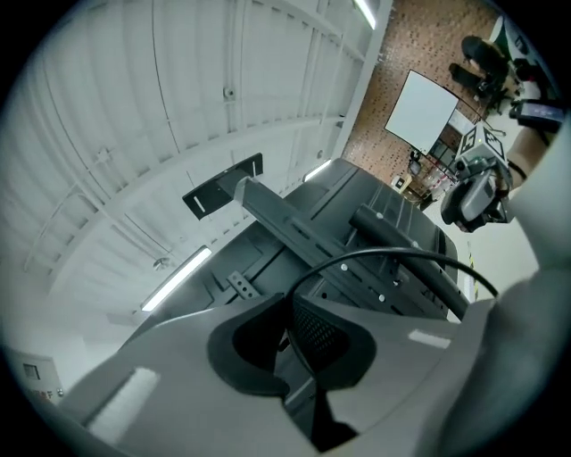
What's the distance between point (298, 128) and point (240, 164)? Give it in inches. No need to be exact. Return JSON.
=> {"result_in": 82}
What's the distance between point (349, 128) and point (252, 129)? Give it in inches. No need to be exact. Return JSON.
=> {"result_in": 105}
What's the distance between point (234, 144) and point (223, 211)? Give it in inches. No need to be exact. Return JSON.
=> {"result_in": 41}
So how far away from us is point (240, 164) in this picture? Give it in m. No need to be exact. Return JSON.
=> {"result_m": 0.34}
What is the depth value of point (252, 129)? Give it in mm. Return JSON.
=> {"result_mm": 1379}
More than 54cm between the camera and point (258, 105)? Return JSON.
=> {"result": true}
